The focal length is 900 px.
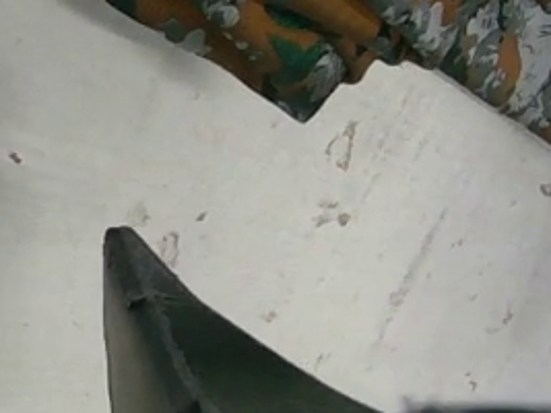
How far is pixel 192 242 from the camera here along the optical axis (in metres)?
0.227

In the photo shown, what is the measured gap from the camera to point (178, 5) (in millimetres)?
154

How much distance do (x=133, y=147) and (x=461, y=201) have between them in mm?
143

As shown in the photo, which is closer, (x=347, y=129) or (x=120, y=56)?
(x=120, y=56)

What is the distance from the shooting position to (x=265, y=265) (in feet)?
0.826

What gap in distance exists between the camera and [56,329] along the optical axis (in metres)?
0.206

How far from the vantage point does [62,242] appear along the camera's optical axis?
19.5 centimetres

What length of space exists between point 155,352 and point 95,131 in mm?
105

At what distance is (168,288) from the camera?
0.112 metres

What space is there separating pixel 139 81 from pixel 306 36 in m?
0.046

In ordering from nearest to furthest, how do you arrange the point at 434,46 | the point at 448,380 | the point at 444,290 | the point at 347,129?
the point at 434,46 < the point at 347,129 < the point at 444,290 < the point at 448,380

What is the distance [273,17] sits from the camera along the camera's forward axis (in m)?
0.153

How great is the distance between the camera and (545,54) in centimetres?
28.9

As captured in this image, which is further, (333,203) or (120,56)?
(333,203)

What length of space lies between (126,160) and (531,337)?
24.6 cm

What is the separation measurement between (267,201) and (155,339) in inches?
5.78

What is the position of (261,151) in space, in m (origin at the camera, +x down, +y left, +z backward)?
(-0.014, 0.004, -0.229)

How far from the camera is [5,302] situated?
0.191 m

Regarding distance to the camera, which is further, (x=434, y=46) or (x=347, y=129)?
(x=347, y=129)

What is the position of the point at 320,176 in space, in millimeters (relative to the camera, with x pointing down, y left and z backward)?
(-8, -11, -252)

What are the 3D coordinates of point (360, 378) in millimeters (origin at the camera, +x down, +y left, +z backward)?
(56, -26, -316)

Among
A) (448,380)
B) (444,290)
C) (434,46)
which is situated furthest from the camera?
(448,380)

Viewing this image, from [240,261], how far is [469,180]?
0.322 ft
